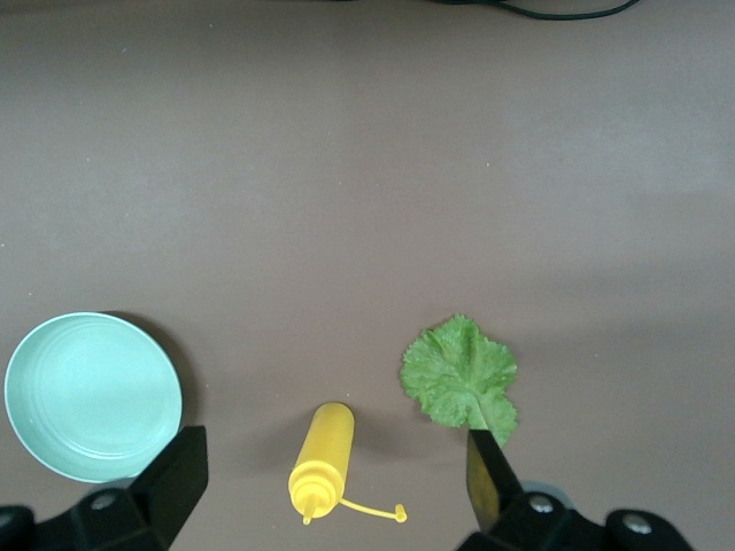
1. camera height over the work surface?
Around 48.7 cm.
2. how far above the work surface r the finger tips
Around 33.2 cm.
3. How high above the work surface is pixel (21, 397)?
Around 1.7 cm.
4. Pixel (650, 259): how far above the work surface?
Around 0.0 cm.
